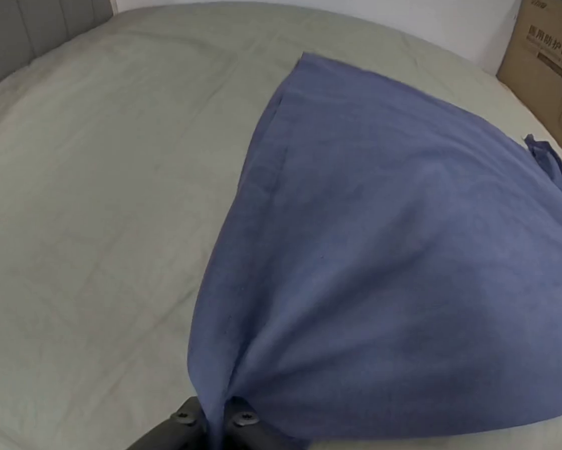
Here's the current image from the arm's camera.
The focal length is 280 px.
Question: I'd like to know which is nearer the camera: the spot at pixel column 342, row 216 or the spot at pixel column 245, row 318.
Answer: The spot at pixel column 245, row 318 is the nearer one.

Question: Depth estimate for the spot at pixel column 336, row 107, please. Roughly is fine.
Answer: That's 29 cm.

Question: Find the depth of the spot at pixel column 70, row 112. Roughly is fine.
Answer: That's 25 cm.

